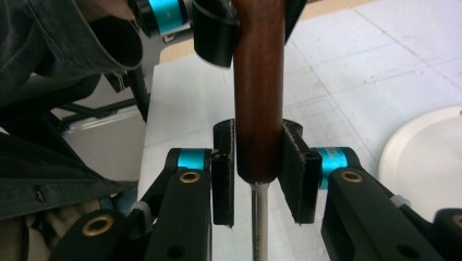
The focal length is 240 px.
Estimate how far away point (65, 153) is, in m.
0.435
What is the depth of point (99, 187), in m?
0.357
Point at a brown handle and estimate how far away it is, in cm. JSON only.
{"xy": [258, 53], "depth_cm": 7.1}
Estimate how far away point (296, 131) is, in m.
0.092
